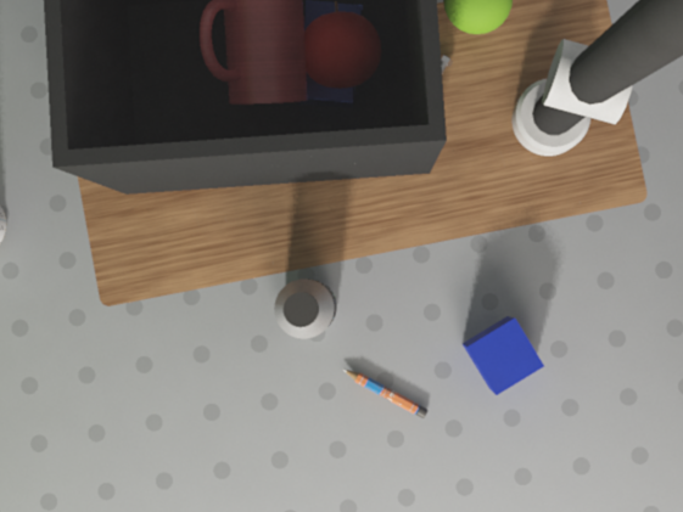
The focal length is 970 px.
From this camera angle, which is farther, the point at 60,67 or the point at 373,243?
the point at 373,243

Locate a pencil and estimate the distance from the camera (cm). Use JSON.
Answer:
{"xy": [387, 393], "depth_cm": 93.3}

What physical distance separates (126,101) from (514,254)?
40.4 centimetres

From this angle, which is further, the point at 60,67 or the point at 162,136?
the point at 162,136

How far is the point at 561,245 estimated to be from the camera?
94.1 centimetres

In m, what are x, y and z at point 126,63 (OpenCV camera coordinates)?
(-0.209, -0.186, 0.937)

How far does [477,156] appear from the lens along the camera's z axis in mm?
946

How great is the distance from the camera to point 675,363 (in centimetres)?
93.4

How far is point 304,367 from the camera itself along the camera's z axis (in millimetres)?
946

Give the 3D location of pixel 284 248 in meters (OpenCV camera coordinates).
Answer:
(-0.056, -0.007, 0.950)

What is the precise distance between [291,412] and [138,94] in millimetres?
348

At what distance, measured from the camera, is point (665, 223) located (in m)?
0.94

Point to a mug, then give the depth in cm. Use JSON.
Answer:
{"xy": [259, 40], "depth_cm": 82.1}

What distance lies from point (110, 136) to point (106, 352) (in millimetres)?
222

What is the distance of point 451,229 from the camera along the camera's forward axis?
0.94 meters

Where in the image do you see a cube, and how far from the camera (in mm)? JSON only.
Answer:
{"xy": [503, 355], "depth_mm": 888}

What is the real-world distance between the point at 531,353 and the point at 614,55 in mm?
360

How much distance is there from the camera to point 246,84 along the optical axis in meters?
0.83

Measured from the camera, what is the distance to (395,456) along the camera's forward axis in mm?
941
